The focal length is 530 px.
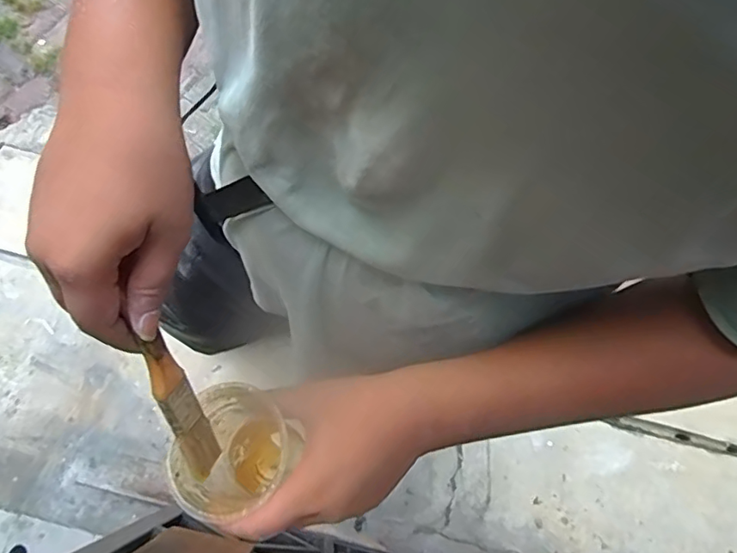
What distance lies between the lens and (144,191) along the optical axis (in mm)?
258

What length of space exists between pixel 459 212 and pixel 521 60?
0.094 m

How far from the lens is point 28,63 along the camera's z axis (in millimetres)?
1722

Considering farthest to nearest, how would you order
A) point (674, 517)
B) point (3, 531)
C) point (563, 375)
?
point (674, 517), point (3, 531), point (563, 375)

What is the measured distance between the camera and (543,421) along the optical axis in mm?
365

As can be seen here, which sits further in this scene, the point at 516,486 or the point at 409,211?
the point at 516,486

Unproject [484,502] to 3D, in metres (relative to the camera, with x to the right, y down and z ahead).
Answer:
(0.277, 0.542, 1.293)

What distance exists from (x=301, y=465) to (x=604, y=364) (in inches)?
8.18

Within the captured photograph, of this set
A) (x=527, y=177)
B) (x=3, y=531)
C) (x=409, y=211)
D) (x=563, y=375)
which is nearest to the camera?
(x=527, y=177)

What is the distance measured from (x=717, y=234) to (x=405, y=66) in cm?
14.6

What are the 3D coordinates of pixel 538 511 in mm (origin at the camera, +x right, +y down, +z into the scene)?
(408, 564, 1302)

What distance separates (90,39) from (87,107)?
37 millimetres

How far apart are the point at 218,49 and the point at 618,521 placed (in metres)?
1.423

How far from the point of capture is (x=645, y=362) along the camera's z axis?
0.347 meters

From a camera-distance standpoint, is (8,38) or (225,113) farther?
(8,38)

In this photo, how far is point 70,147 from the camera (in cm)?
25.3

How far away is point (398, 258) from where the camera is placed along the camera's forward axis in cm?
31.6

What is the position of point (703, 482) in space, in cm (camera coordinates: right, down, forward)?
(83.1, 50.9, 136.0)

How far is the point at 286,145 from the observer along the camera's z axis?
283mm

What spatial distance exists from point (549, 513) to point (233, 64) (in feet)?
4.363

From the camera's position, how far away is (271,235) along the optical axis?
37.5 cm

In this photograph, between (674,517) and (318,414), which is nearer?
(318,414)

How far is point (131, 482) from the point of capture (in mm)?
1217
